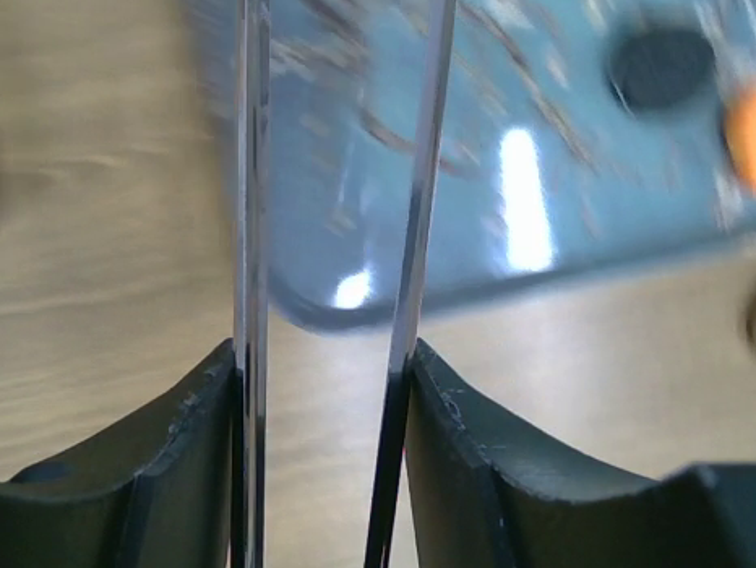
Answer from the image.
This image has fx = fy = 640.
To lose sight of the black disc cookie as quickly as possible by panning, which way should the camera go, left or right?
(A) left
(B) right
Answer: (A) left
Could a small leftward step, from the camera's view, help line the gripper up with the black disc cookie?
(A) no
(B) yes
Answer: (A) no
